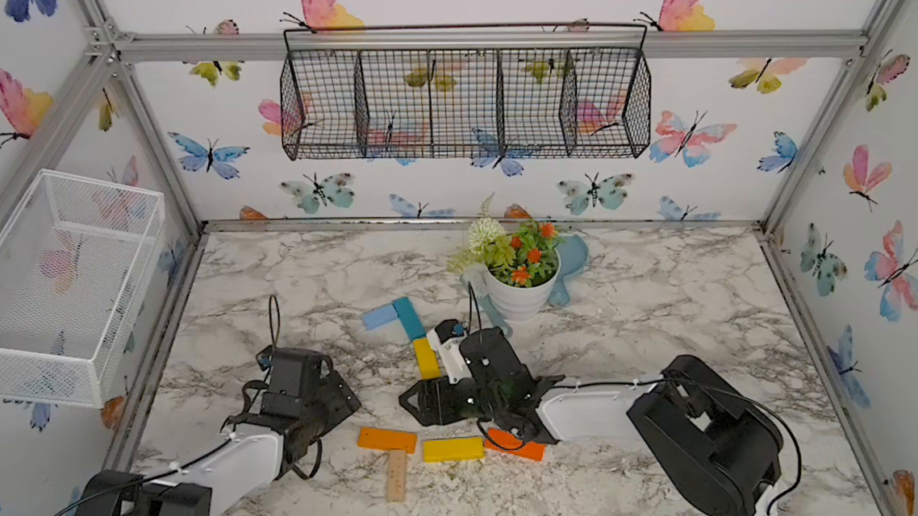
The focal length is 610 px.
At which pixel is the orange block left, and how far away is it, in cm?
(367, 437), 93.8 cm
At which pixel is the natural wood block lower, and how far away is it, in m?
(395, 488), 0.883 m
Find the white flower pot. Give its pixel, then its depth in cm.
(523, 303), 103.6 cm
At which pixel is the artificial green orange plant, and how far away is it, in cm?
(527, 256), 98.4 cm
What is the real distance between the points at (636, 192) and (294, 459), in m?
0.854
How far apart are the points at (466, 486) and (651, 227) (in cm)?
66.2
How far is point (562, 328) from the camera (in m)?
1.080
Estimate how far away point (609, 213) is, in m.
1.263
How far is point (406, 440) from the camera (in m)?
0.945
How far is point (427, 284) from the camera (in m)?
1.148
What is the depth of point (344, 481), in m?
0.903
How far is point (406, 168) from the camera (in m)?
1.176
